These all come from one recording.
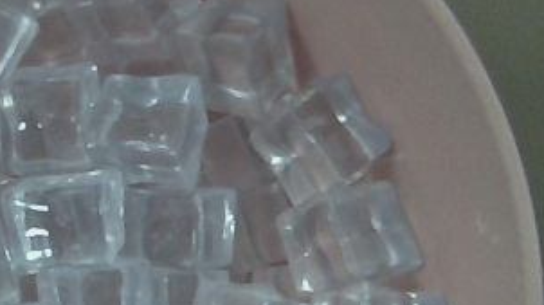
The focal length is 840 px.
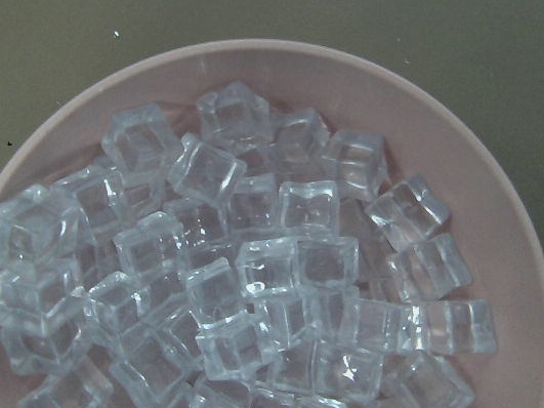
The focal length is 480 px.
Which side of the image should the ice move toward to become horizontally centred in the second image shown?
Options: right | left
left
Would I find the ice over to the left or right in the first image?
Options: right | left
left
